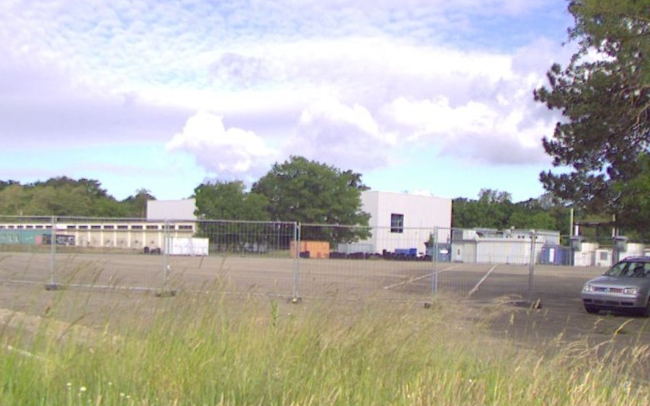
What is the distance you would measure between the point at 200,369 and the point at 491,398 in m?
2.56

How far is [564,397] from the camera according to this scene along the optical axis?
249 inches

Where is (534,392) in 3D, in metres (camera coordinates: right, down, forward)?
(1.50, 1.31, 5.96)

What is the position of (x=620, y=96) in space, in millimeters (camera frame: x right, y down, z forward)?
(9363, -3206, 27203)

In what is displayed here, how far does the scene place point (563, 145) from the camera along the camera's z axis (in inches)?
1109

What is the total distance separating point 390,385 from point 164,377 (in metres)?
1.57

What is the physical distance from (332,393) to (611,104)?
66.5 ft

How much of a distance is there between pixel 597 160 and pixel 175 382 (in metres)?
22.3

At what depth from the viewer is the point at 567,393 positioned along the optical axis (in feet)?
21.0

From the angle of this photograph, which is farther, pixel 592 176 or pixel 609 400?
pixel 592 176

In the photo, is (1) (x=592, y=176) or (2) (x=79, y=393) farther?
(1) (x=592, y=176)

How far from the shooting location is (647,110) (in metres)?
26.7

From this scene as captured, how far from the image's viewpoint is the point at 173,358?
4.80 m

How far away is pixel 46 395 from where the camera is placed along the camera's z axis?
5192 mm

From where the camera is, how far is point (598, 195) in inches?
968

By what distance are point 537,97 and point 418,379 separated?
22094mm

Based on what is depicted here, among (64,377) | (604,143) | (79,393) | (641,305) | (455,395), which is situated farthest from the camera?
(604,143)

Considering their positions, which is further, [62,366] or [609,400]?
[609,400]

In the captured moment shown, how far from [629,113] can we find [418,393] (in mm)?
20603

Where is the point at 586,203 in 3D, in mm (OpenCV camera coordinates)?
(7603, 69, 24632)

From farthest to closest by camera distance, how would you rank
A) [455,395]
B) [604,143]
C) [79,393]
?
1. [604,143]
2. [455,395]
3. [79,393]

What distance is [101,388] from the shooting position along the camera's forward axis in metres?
4.88

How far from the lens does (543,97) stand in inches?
1041
